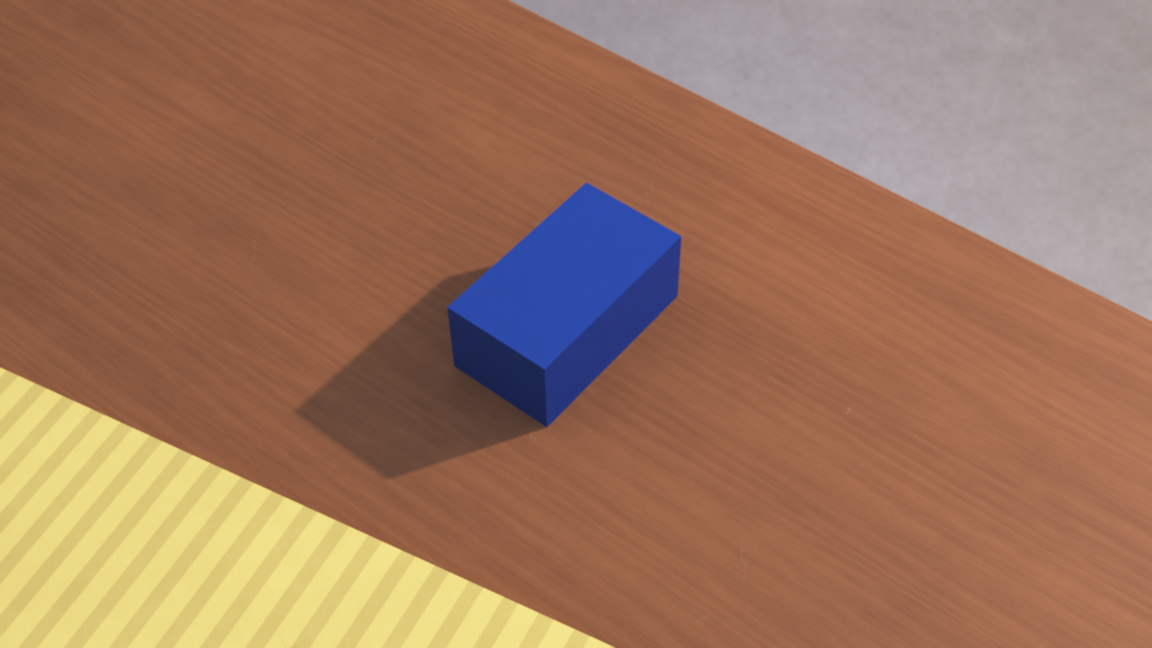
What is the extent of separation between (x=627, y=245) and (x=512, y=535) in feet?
0.28

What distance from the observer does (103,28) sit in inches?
19.99

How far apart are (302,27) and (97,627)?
0.23m

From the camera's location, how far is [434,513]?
38.6 centimetres

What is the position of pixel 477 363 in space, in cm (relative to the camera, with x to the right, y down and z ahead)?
(-2.6, 1.1, 40.6)

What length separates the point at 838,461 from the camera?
0.40 metres

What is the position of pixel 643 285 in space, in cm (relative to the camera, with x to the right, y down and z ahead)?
(1.8, -1.0, 40.7)

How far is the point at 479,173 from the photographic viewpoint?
1.519 feet

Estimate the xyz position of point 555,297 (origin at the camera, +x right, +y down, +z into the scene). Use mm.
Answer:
(-5, -7, 398)

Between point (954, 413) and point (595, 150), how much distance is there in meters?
0.14

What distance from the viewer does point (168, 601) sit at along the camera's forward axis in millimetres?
368

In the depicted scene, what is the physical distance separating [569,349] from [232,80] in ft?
0.56

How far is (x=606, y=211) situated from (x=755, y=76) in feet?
3.91

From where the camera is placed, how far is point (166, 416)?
0.41m

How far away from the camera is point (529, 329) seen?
1.284ft

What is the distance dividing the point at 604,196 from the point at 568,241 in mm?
19

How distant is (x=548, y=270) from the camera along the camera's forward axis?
404mm

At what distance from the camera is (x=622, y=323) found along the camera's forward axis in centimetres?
40.9
